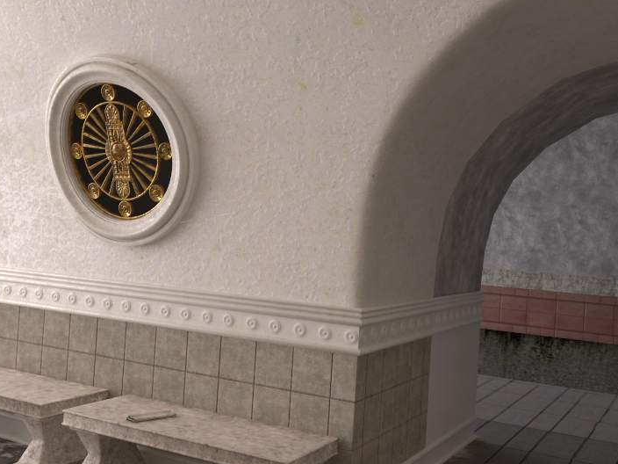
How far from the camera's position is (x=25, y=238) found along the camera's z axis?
5.51 m

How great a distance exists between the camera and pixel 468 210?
5961 millimetres

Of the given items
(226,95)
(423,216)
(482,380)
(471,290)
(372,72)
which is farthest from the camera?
(482,380)

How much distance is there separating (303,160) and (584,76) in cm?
211

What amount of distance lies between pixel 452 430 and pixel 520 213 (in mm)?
6440

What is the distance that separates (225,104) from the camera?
4.49 metres

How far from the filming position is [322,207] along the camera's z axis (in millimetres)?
4388

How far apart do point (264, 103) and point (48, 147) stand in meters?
1.68

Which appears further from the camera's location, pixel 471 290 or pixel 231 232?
pixel 471 290

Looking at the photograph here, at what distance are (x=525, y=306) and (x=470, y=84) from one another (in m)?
8.20

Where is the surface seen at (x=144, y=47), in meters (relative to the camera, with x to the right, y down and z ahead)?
(-0.98, -1.10, 4.56)

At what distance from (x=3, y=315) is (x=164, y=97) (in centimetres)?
223

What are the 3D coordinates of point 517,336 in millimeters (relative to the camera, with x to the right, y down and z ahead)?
(3165, 1581, 12119)

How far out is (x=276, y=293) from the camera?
4.58 metres

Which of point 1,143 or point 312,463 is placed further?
point 1,143

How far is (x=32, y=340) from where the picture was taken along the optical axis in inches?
215

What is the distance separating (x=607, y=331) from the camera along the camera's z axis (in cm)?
1146

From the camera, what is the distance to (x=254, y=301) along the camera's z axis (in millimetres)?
4634

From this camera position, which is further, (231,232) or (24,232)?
(24,232)

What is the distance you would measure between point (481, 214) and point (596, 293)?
600cm

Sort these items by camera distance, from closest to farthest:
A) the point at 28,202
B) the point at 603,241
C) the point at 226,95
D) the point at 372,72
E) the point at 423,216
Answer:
the point at 372,72, the point at 226,95, the point at 423,216, the point at 28,202, the point at 603,241

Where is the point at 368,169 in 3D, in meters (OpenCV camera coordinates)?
(0.32, -0.34, 4.21)

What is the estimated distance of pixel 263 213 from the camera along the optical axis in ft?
15.0
